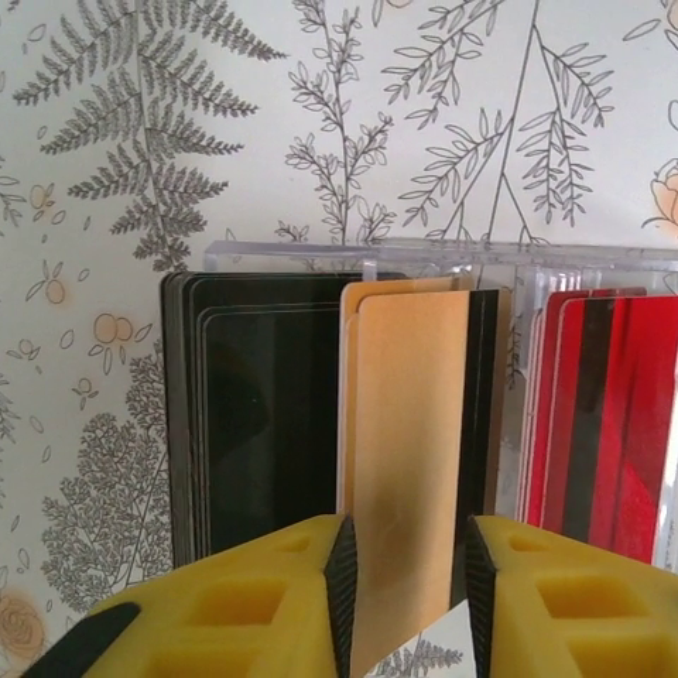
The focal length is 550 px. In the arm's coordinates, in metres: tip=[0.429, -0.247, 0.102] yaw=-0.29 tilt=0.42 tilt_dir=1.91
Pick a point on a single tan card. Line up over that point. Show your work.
Single tan card: at (403, 425)
Going straight down, the gripper lands at: (447, 472)
Gap right in the picture ≈ -0.007 m
Gap up in the picture ≈ 0.014 m
Picture right, in the arm's axes = (cos(yaw), sin(yaw)) = (cos(-0.29), sin(-0.29)) = (0.958, -0.286)
Picture up, in the arm's axes = (-sin(yaw), cos(yaw)) = (0.286, 0.958)
Move = gap right · picture right + gap up · picture up = -0.007 · (0.958, -0.286) + 0.014 · (0.286, 0.958) = (-0.003, 0.015) m
Target = tip + move = (0.429, -0.247) + (-0.003, 0.015) = (0.426, -0.232) m
Distance to move = √((-0.003)² + 0.015²) = 0.015 m
Lined up before the move (within 0.02 m)? 0.015 < 0.02, so yes
